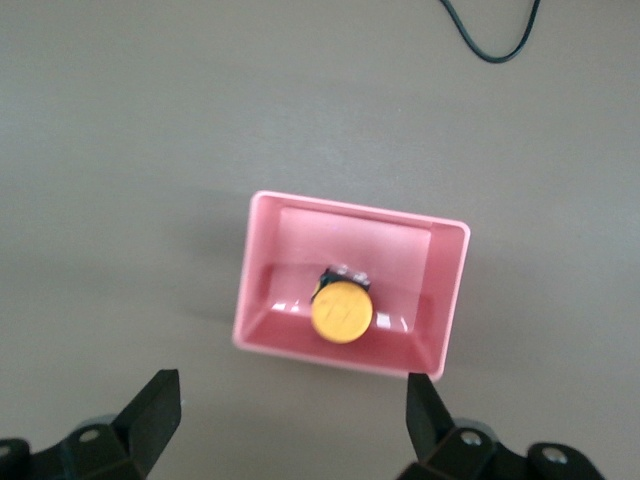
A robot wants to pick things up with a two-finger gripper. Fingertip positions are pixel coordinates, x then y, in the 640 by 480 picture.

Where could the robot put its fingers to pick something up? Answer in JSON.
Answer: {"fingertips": [[345, 234], [357, 178]]}

